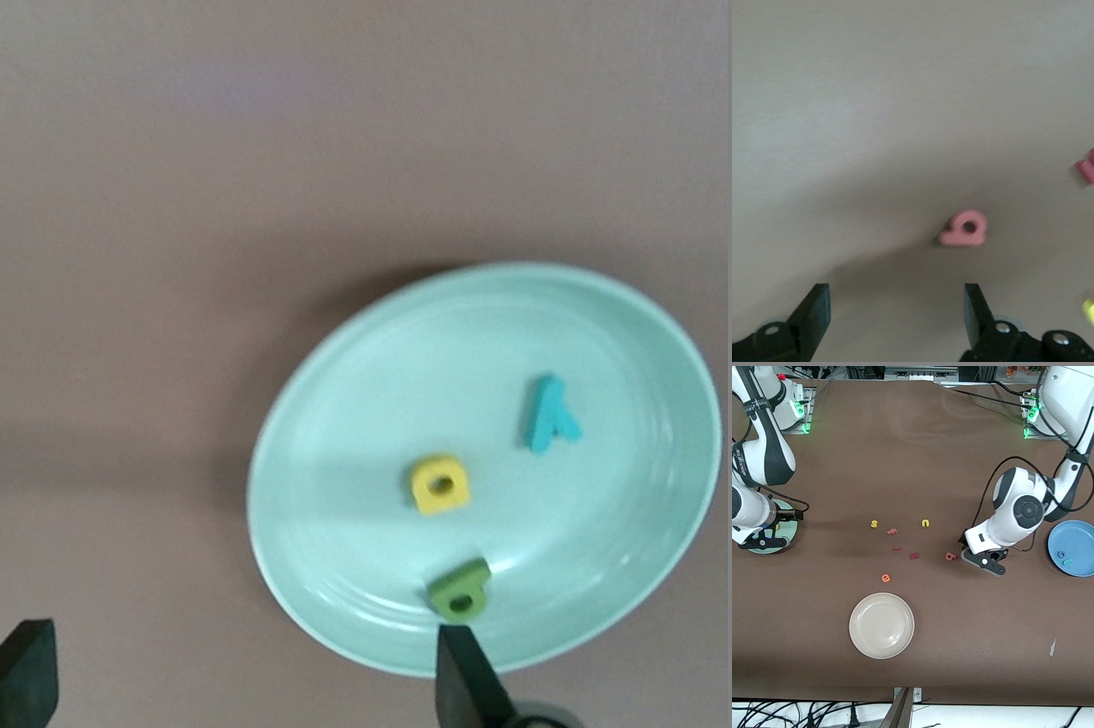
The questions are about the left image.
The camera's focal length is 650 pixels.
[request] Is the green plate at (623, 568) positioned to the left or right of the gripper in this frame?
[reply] right
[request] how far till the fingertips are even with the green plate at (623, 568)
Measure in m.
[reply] 0.132 m
